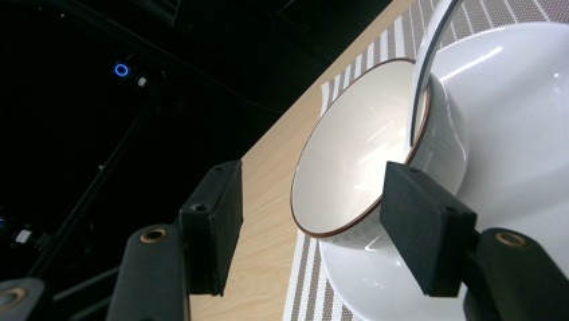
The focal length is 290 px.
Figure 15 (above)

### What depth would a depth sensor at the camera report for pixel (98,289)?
6.4 cm

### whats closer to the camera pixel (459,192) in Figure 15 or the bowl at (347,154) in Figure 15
pixel (459,192) in Figure 15

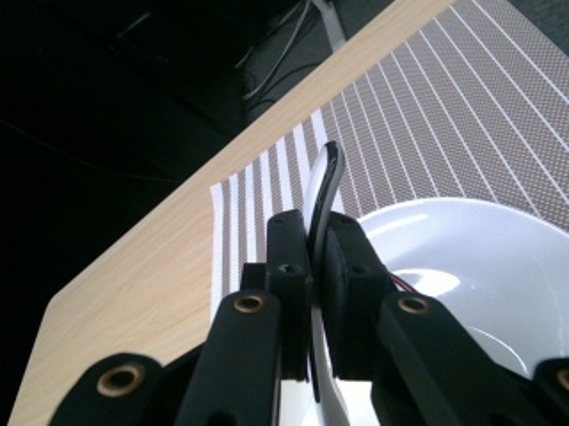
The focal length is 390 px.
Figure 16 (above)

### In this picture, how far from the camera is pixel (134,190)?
153.6 cm

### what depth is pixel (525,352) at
16.8 cm

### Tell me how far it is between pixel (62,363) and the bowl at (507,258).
57.4 cm

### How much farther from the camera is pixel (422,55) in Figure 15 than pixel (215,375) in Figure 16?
7.4 cm

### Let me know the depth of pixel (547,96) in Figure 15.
14.9 cm

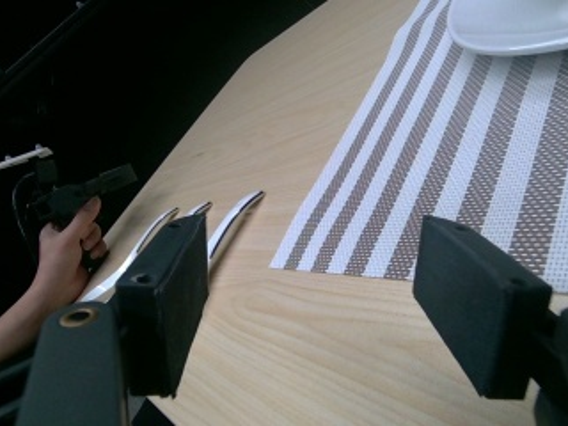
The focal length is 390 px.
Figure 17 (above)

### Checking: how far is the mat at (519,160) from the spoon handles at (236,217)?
19.1 cm

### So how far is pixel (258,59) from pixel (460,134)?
60.6 cm

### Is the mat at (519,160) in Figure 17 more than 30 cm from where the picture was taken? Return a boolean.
false

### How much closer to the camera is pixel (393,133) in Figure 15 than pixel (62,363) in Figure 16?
33.1 cm

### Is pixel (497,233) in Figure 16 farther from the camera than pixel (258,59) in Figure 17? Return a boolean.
false

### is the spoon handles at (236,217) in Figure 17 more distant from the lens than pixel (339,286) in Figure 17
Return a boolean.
true

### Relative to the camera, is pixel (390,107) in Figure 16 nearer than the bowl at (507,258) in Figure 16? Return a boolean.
false

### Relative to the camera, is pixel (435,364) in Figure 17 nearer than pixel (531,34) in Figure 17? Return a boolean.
true

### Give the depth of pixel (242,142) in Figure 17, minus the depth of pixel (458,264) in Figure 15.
35.6 cm

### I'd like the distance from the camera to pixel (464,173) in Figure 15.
14.5 cm

